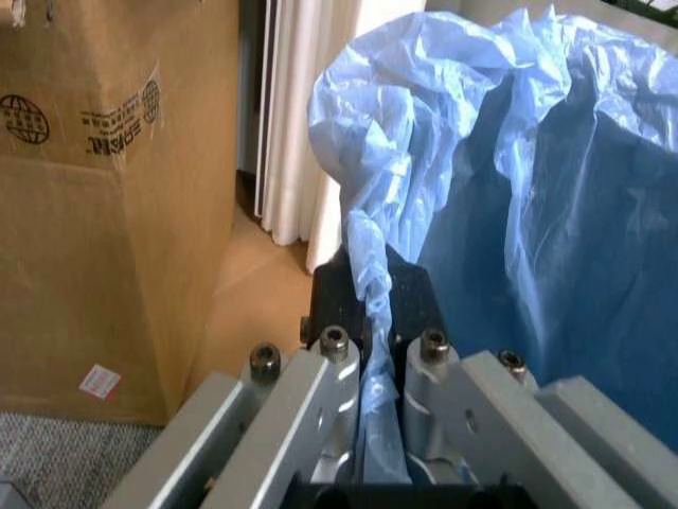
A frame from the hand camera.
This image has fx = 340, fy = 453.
Depth to the trash bin @ (551, 244), please.
Options: 39.6 cm | 18.3 cm
18.3 cm
does point (491, 402) sit closer to the lens than the cardboard box @ (106, 192) does
Options: No | Yes
Yes
Range to point (77, 314)?
Options: 22.4 cm | 31.3 cm
31.3 cm
Estimate the camera's range to point (175, 82).
Options: 105.8 cm | 31.3 cm | 57.5 cm | 194.7 cm
31.3 cm
How far away does point (470, 193) sit from the point where this was shot?
Options: 17.2 cm | 92.7 cm | 30.2 cm | 52.9 cm
17.2 cm
Estimate how far the cardboard box @ (106, 192) lies from the trash bin @ (551, 244) in the physical scene.
Options: 48.7 cm | 11.0 cm | 18.1 cm | 29.7 cm
29.7 cm
Depth of point (39, 348) minus depth of point (380, 446)?
Options: 24.4 cm | 45.3 cm | 13.1 cm | 84.2 cm
24.4 cm
Give me the range from the camera to point (61, 229).
Options: 41.8 cm | 26.6 cm | 65.6 cm
26.6 cm
